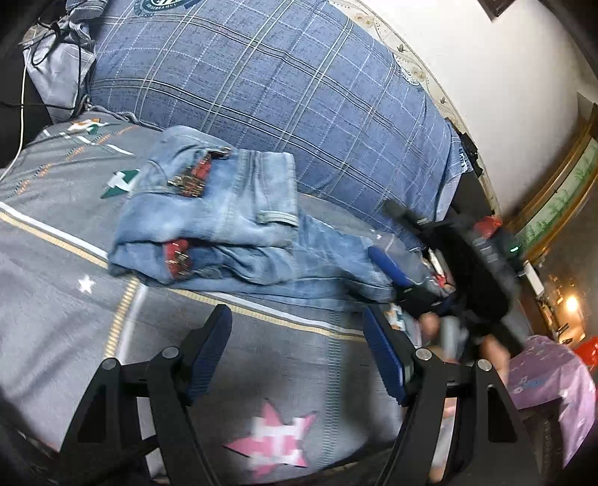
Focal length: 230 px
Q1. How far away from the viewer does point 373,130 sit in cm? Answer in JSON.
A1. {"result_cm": 46.5}

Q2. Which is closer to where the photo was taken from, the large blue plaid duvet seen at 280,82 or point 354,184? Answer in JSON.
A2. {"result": "large blue plaid duvet seen at 280,82"}

